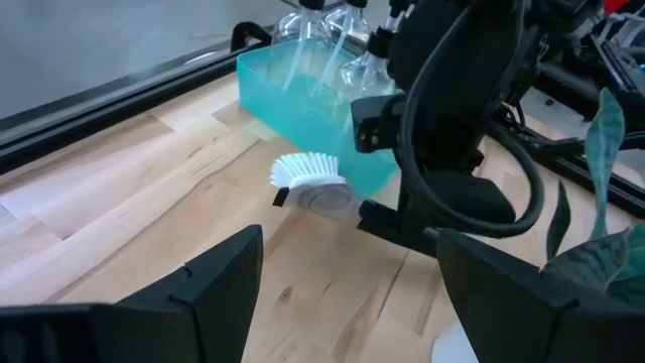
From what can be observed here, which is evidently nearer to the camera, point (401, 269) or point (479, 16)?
point (479, 16)

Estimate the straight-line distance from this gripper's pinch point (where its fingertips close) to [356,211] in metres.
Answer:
0.261

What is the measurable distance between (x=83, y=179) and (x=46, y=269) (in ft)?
0.351

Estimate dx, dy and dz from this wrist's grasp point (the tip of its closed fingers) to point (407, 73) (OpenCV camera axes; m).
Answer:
(0.047, -0.096, 0.114)

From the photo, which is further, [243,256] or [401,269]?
[401,269]

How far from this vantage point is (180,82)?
48.0cm

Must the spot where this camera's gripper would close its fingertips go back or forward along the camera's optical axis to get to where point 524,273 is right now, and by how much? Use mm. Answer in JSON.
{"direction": "back", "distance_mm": 36}

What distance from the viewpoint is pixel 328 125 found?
41.4 cm

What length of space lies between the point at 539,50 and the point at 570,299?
0.690 feet

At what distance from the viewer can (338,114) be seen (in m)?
0.409

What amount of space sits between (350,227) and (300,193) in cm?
9.0

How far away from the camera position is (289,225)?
38.9cm

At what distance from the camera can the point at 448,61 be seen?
192mm

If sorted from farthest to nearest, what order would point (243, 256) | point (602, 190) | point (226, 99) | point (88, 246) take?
point (226, 99) → point (88, 246) → point (602, 190) → point (243, 256)

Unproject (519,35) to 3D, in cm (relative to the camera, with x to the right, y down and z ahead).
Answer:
(10.6, -8.1, 17.5)

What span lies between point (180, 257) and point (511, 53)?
0.318 m

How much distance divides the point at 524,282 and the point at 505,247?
1.375ft

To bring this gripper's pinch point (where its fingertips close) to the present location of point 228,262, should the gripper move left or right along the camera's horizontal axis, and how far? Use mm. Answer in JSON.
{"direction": "left", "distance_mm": 33}

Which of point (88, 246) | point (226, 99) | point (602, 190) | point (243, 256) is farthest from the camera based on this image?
point (226, 99)

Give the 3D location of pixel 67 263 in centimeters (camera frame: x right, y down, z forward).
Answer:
(-22.8, 7.0, 28.5)

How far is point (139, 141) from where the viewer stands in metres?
0.407

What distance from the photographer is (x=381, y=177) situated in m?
0.413

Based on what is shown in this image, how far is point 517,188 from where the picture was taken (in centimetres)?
52.8

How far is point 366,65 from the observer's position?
359 mm

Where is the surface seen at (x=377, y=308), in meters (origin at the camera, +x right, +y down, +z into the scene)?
(0.056, 0.132, 0.347)

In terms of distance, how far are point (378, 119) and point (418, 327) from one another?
0.228 meters

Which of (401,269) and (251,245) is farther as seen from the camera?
(401,269)
